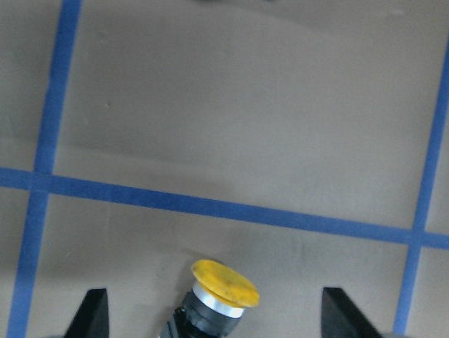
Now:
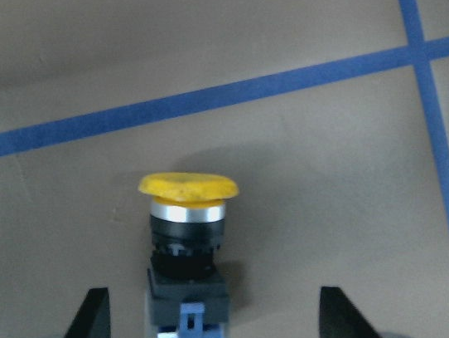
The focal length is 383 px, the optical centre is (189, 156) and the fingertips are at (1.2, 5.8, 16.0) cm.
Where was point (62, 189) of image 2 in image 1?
[131, 240]
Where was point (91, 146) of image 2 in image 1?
[164, 217]
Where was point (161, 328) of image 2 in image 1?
out of view
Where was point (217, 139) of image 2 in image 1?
[252, 247]
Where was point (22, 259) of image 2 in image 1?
[82, 279]
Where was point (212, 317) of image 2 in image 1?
out of view
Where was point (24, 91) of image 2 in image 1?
[134, 160]
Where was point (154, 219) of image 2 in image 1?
[194, 297]
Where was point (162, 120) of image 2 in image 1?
[221, 217]
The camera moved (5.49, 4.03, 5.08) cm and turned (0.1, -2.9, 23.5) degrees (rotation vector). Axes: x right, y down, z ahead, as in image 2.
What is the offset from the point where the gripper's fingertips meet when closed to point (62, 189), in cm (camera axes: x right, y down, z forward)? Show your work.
In image 1: (131, 240)
Lens distortion: small
Without the rotation = (131, 240) rotated by (-0.1, 2.9, -23.5) degrees = (188, 253)
Parallax in x = 188 - 62 = 126 px
Pixels from centre = 188 - 189 = -1 px
Depth = (focal length · move right - pixels from centre · move ahead) / parallax = (383 · 5.49 - (-1) · 5.08) / 126 = (2102.67 - (-5.08)) / 126 = 2107.75 / 126 = 16.7 cm
Right of the camera = (x - centre x) · depth / focal length = (62 - 189) · 16.7 / 383 = -5.5 cm
Down from the camera = (y - centre y) · depth / focal length = (189 - 156) · 16.7 / 383 = 1.4 cm
Offset = (right, down, depth) - fingertips = (-5.5, 1.4, 16.7) - (1.2, 5.8, 16.0) = (-6.7, -4.4, 0.7) cm
Is that point where the fingertips would close? no
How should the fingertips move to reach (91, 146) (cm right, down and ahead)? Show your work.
In image 1: (164, 217)
Lens distortion: small
Without the rotation = (164, 217) rotated by (-0.1, 2.9, -23.5) degrees = (209, 219)
Parallax in x = 209 - 91 = 118 px
Pixels from centre = 209 - 189 = 20 px
Depth = (focal length · move right - pixels from centre · move ahead) / parallax = (383 · 5.49 - 20 · 5.08) / 118 = (2102.67 - 101.6) / 118 = 2001.07 / 118 = 17.0 cm
Right of the camera = (x - centre x) · depth / focal length = (91 - 189) · 17.0 / 383 = -4.3 cm
Down from the camera = (y - centre y) · depth / focal length = (146 - 156) · 17.0 / 383 = -0.4 cm
Offset = (right, down, depth) - fingertips = (-4.3, -0.4, 17.0) - (1.2, 5.8, 16.0) = (-5.5, -6.2, 1.0) cm
Is that point where the fingertips would close? no
